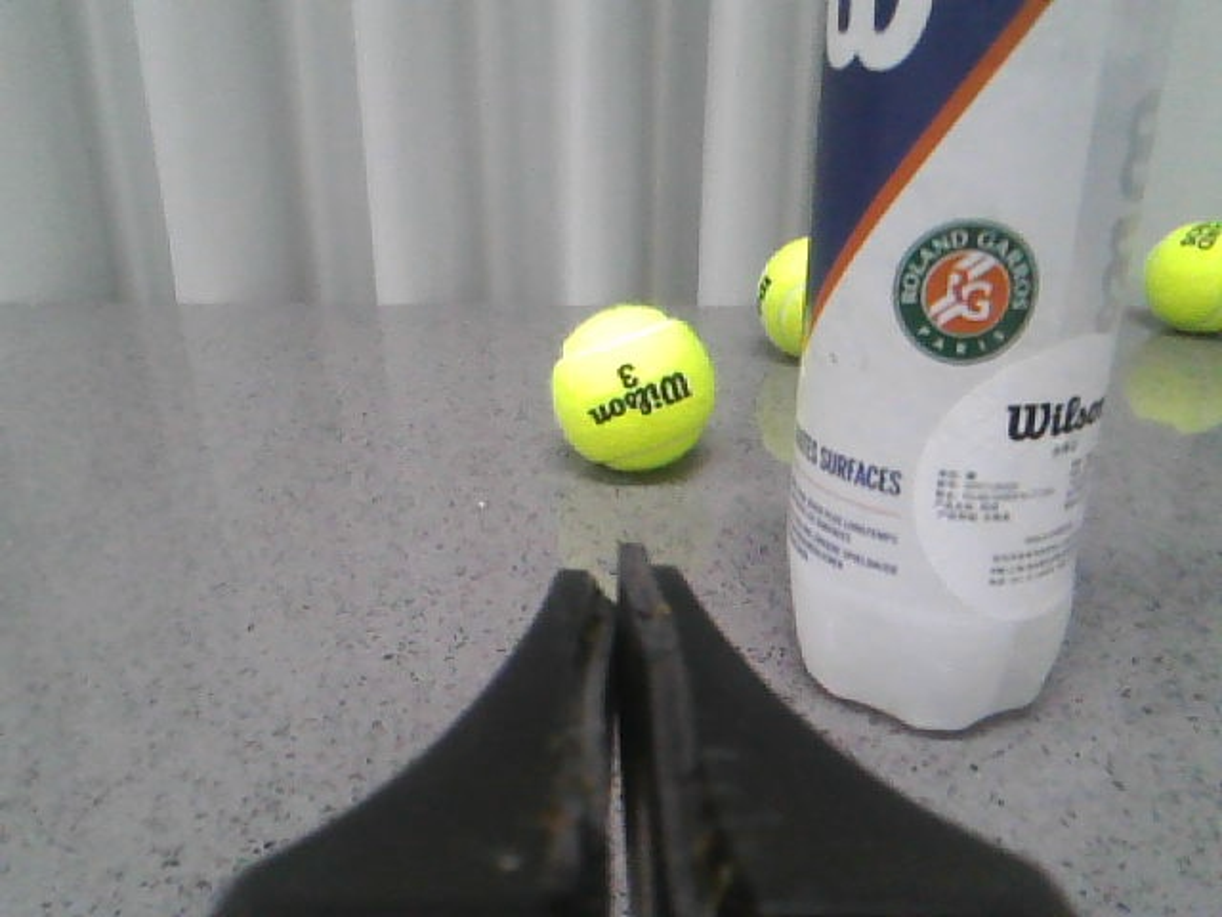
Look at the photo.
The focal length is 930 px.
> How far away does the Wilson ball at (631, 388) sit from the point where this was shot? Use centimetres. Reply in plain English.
The camera is separated from the Wilson ball at (631, 388) by 36.1 cm.
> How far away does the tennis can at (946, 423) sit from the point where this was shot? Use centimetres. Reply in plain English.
The camera is separated from the tennis can at (946, 423) by 21.0 cm.
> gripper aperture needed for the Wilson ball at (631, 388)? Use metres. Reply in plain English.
For the Wilson ball at (631, 388), the width is 0.066 m.
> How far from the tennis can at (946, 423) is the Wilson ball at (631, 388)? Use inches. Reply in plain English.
Between the Wilson ball at (631, 388) and the tennis can at (946, 423), the distance is 6.5 in.
